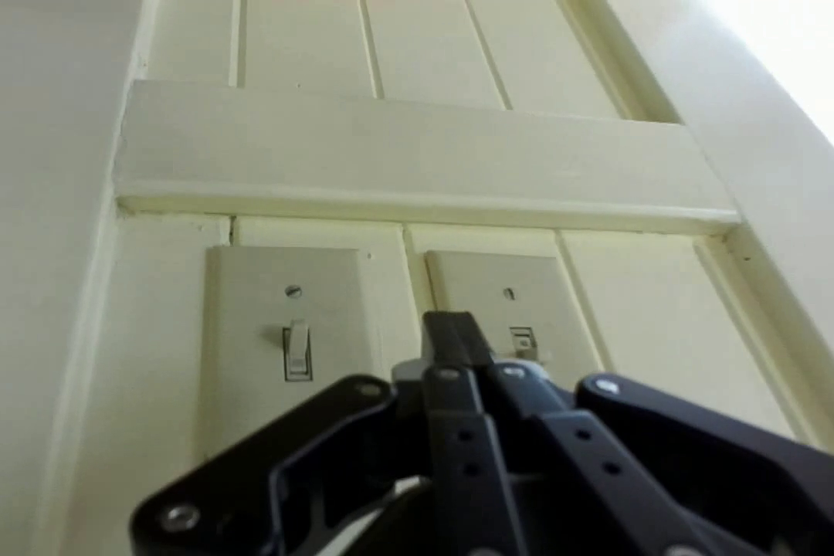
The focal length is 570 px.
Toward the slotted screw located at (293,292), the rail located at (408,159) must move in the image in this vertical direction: down.
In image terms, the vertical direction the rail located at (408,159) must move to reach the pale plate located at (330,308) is down.
